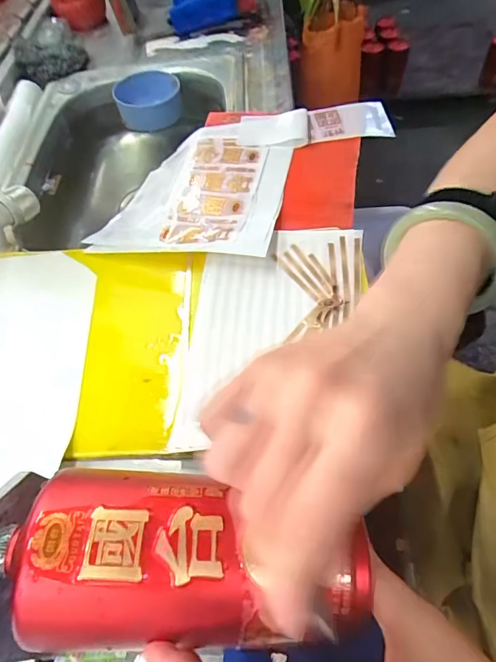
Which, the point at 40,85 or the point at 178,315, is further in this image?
the point at 40,85

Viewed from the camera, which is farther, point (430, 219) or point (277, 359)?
point (430, 219)

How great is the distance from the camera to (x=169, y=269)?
462 millimetres

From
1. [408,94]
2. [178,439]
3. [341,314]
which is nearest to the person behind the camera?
[178,439]

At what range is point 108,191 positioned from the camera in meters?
0.704

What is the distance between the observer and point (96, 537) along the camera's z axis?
194 mm

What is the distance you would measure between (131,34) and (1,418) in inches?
30.00

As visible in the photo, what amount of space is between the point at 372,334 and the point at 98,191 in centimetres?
63.4

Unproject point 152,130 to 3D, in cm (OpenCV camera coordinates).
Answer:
(-16.9, -35.6, 74.4)

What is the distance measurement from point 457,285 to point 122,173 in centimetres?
63.0

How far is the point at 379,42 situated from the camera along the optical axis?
71.37 inches

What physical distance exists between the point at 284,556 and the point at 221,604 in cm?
7.5

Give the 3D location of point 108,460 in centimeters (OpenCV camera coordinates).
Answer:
(-12.1, 11.2, 36.4)

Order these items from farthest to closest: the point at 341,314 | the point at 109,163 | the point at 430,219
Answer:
the point at 109,163 → the point at 341,314 → the point at 430,219

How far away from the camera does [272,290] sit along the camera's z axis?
0.444 metres

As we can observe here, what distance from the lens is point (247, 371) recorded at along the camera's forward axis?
0.194m

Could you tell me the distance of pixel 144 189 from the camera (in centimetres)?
59.2

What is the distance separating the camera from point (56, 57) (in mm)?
746

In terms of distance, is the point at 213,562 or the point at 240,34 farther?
the point at 240,34

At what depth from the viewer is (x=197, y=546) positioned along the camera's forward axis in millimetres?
198

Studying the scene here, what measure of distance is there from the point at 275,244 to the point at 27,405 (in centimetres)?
30.3

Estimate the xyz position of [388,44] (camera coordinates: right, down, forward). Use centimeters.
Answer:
(61.8, -125.8, 184.6)

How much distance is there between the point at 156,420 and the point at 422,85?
7.668ft
